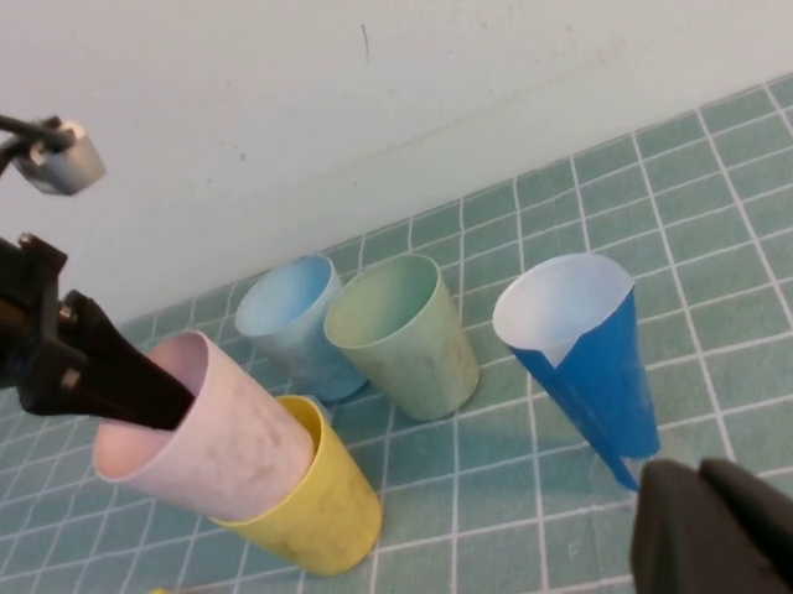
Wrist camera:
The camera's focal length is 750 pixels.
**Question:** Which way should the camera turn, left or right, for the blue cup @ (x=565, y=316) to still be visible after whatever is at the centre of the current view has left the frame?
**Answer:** right

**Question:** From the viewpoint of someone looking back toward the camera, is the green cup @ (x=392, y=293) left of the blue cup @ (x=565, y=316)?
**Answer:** no

